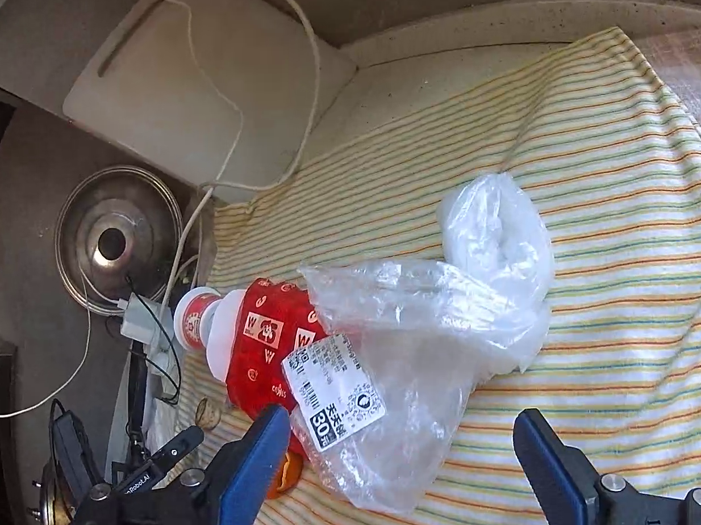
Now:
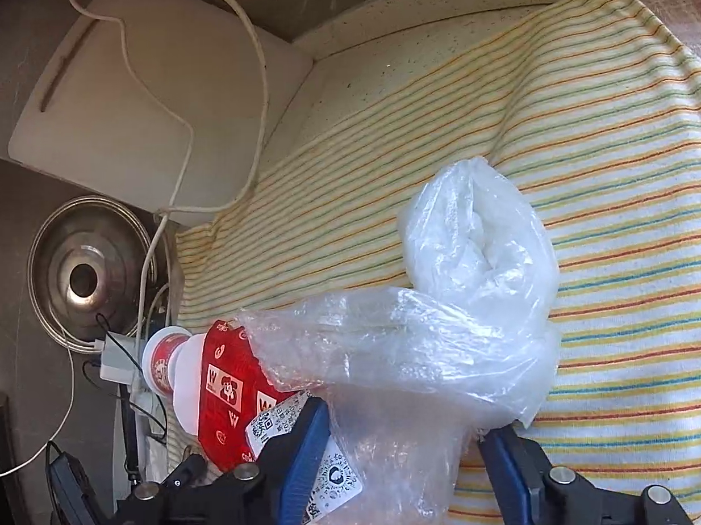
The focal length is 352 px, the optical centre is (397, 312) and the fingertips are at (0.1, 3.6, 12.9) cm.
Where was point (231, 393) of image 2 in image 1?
[270, 333]
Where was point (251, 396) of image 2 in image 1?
[290, 335]
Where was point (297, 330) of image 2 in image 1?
[356, 285]
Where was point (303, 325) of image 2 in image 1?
[362, 281]
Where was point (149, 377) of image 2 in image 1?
[178, 329]
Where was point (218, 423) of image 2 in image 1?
[251, 362]
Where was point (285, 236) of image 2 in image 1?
[321, 217]
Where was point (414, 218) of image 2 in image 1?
[454, 213]
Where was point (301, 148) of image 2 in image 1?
[344, 145]
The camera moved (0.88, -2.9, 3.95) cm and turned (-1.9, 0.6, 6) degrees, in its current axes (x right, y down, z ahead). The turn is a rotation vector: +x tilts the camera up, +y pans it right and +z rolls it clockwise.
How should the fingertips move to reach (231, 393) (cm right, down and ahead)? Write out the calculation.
Same point in image 1: (270, 333)
Lens distortion: too large to triangulate
Depth ≈ 17.2 cm
Right of the camera ≈ -9.0 cm
Down from the camera ≈ 4.4 cm
Offset = (right, down, depth) − fingertips = (-9.0, 4.4, 17.2) − (0.1, 3.6, 12.9) = (-9.1, 0.8, 4.3) cm
Is that point where the fingertips would close? no
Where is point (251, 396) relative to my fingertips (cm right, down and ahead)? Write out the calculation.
Same point in image 1: (290, 335)
Lens distortion: too large to triangulate
Depth ≈ 15.8 cm
Right of the camera ≈ -7.1 cm
Down from the camera ≈ 4.1 cm
Offset = (right, down, depth) − fingertips = (-7.1, 4.1, 15.8) − (0.1, 3.6, 12.9) = (-7.2, 0.5, 2.9) cm
Is that point where the fingertips would close? no
